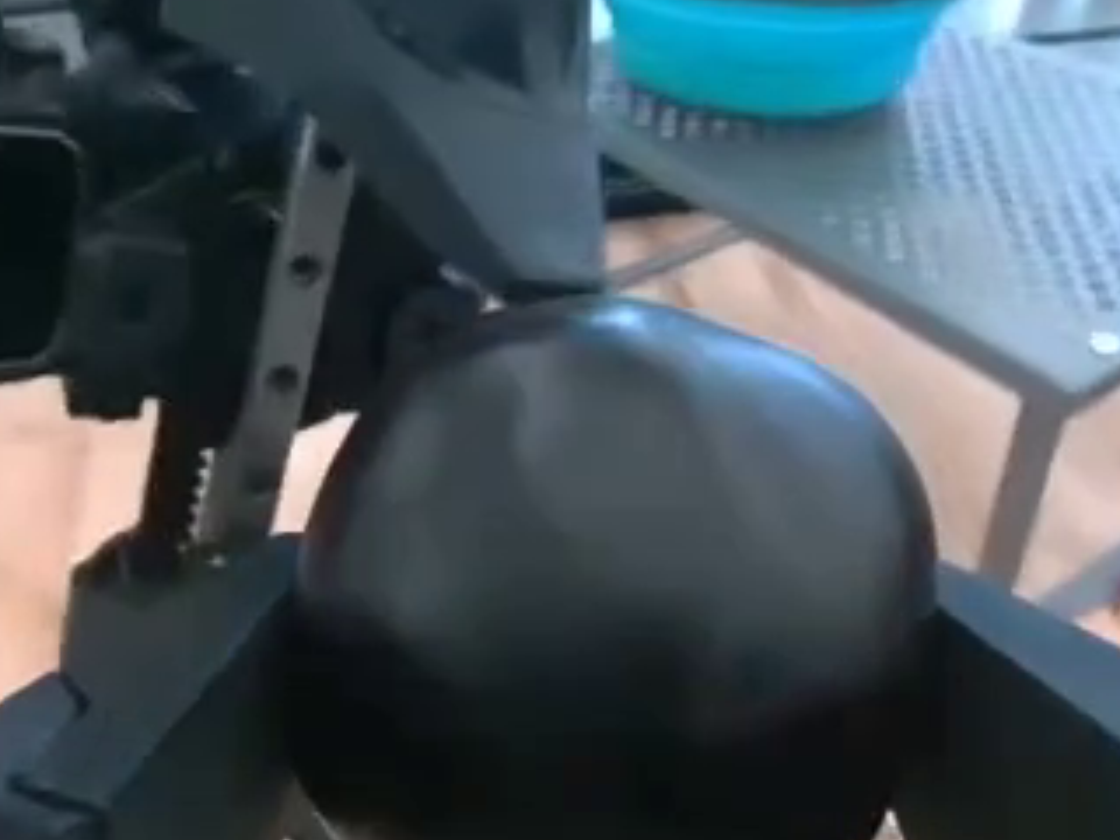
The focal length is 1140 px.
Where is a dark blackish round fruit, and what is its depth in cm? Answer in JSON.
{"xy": [614, 607], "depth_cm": 7.7}
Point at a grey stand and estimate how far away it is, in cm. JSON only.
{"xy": [1041, 208], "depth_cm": 43.9}
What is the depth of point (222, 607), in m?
0.086
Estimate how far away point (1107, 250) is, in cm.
41.5
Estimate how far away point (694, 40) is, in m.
0.471
